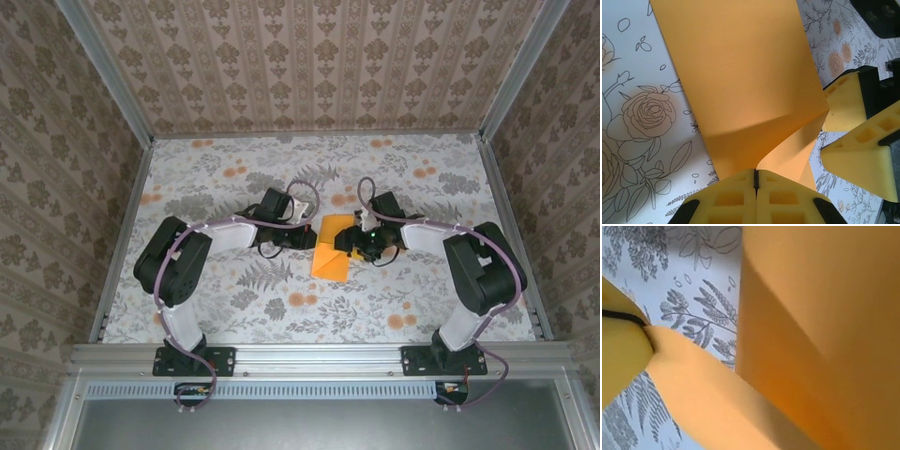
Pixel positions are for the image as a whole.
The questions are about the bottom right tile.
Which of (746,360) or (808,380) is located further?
(746,360)

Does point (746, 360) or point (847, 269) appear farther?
point (746, 360)

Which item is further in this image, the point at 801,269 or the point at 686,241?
the point at 686,241

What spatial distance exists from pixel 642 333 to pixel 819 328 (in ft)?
0.17

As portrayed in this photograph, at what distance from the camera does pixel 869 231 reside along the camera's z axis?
0.10 metres

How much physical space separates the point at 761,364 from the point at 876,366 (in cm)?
5.5

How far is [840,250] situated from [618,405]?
270 mm

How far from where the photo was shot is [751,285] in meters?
0.15

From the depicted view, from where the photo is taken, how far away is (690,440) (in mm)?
238

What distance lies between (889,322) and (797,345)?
39 mm

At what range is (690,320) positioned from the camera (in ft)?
0.64

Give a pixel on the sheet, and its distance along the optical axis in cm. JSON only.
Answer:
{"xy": [885, 260], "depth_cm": 9.7}

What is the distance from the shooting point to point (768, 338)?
0.480 feet

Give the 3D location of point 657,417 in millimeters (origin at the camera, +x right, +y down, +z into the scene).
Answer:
(-57, 50, 271)

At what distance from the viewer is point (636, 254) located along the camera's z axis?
22.4 centimetres

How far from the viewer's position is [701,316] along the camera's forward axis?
185 millimetres

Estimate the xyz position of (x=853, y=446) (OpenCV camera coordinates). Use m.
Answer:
(0.032, 0.034, 0.127)

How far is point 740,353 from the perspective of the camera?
164mm
